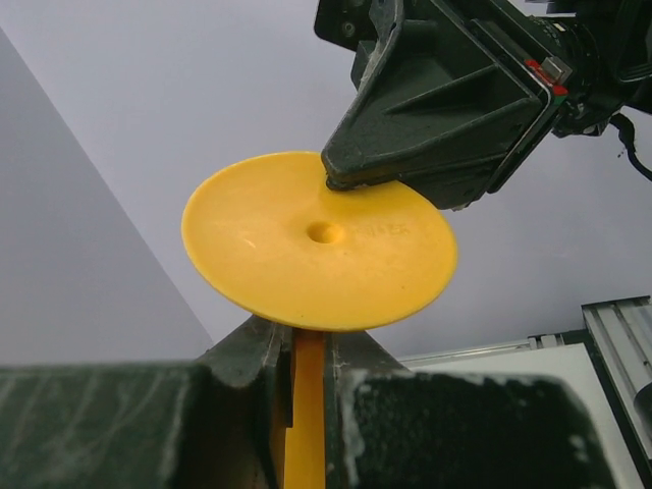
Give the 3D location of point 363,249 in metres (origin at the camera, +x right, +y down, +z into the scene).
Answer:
(0.009, 0.000, 0.107)

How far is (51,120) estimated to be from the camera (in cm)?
68.7

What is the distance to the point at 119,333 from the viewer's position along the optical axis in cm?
71.7

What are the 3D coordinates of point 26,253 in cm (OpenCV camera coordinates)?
(-46.6, 0.7, 60.5)

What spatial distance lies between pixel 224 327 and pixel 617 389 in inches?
28.12

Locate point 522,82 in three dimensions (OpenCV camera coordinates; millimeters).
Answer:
(70, -61, 144)

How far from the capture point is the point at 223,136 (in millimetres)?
662

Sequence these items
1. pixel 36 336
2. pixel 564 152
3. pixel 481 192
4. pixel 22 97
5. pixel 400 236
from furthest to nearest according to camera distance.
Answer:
pixel 22 97, pixel 36 336, pixel 564 152, pixel 481 192, pixel 400 236

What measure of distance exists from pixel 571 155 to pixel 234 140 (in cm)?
50.7

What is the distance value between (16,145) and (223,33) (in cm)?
37.5

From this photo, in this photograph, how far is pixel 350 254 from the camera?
105 mm

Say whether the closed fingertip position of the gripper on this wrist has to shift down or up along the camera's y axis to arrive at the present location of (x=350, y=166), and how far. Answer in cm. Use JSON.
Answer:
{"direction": "up", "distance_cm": 4.2}

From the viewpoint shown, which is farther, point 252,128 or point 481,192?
point 252,128

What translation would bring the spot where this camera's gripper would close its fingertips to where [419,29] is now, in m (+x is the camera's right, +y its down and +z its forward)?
(0.041, -0.105, 0.011)

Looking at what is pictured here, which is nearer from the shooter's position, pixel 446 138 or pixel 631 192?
pixel 446 138

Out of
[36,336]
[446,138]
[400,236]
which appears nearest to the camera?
[400,236]

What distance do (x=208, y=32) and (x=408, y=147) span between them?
0.584m

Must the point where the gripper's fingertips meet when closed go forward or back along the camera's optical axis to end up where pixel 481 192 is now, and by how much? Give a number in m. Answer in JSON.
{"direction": "forward", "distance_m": 0.023}

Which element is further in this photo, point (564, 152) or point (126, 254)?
point (126, 254)

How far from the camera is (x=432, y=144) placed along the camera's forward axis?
133 mm

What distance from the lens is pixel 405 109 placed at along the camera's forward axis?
0.470ft

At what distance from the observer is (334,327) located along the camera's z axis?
0.284ft

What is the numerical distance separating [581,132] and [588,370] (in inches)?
18.64

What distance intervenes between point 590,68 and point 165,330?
0.814 m

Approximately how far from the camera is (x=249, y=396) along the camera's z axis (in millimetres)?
59

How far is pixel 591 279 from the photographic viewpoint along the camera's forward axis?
24.45 inches

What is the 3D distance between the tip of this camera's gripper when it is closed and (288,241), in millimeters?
48
